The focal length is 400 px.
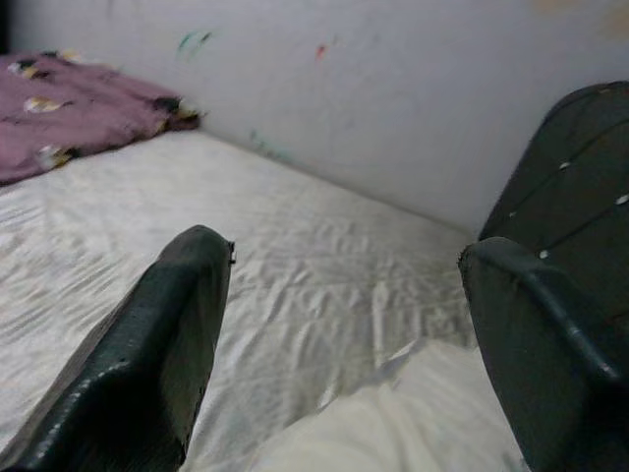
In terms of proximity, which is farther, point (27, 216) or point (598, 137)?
point (598, 137)

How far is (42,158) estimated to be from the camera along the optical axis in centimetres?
89.1

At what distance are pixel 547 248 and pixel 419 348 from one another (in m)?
0.49

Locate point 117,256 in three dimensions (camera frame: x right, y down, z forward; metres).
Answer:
(-0.353, 0.044, 0.717)

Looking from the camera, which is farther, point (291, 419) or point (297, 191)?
point (297, 191)

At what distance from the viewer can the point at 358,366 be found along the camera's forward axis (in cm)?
66.7

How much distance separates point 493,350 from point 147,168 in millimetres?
1098

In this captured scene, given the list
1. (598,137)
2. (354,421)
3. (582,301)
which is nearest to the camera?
(582,301)

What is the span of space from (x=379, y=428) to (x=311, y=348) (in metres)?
0.30

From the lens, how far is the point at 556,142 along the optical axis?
1.04 meters

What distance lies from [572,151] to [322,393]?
2.631 feet

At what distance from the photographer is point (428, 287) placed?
37.77 inches

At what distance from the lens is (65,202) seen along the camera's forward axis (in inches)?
32.03

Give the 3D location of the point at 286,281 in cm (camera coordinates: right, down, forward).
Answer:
(-5.8, 10.0, 80.9)

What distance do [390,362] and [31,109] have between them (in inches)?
44.46

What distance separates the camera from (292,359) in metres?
0.63

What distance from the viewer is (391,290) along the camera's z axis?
902 mm

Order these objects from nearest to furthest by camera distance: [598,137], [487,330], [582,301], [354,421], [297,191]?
1. [582,301]
2. [487,330]
3. [354,421]
4. [598,137]
5. [297,191]

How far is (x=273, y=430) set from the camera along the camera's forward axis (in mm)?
519

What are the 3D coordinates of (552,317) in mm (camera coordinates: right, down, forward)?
(39, 14, 66)

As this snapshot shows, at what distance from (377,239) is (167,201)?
1.811 ft

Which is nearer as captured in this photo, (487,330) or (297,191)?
(487,330)

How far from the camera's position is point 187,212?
92.0cm
